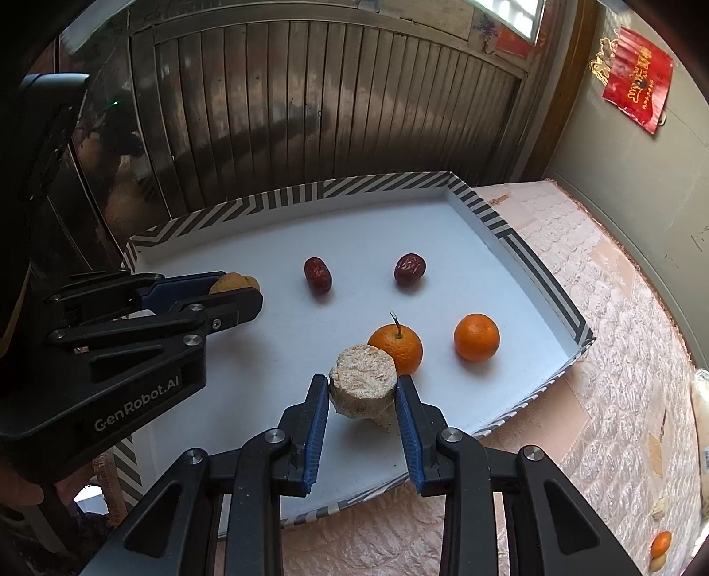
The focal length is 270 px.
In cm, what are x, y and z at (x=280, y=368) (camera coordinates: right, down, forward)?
(-4.6, 3.3, 16.0)

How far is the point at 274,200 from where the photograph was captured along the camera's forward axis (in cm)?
20.7

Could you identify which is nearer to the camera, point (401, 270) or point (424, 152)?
point (401, 270)

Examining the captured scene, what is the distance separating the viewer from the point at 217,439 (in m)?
0.131

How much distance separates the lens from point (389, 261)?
0.216m

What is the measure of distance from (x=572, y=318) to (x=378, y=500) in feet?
0.660

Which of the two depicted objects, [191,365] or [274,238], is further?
[274,238]

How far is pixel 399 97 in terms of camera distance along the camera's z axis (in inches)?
10.96

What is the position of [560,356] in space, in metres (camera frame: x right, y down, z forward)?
(0.173, 0.036, 0.182)

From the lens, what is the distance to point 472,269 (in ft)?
0.730

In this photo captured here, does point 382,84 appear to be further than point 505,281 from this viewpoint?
Yes

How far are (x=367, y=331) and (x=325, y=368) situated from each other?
0.038 meters

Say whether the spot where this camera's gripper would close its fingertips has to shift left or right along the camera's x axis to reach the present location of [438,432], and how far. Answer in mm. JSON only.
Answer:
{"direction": "right", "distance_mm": 26}

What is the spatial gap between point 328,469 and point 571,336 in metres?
0.214

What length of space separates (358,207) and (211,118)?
0.592 feet

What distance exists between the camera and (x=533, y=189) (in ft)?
1.207

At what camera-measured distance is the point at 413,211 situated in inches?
10.22

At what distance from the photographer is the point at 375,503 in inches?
4.82

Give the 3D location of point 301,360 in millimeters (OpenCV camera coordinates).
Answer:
(-33, 28, 164)

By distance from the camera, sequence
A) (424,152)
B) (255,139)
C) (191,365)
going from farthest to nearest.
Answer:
1. (424,152)
2. (255,139)
3. (191,365)

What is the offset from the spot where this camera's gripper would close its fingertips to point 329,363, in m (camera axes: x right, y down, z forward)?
(-0.017, -0.007, 0.036)

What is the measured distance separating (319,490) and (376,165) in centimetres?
39.7

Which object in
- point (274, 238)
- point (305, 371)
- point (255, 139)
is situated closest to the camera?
point (305, 371)

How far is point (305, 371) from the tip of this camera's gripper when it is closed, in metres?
0.045

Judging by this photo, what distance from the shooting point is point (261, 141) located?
24.3 centimetres

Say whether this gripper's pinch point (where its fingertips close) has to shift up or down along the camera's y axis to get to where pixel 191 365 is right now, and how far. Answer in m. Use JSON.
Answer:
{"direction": "up", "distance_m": 0.020}

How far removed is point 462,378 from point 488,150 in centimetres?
53.4
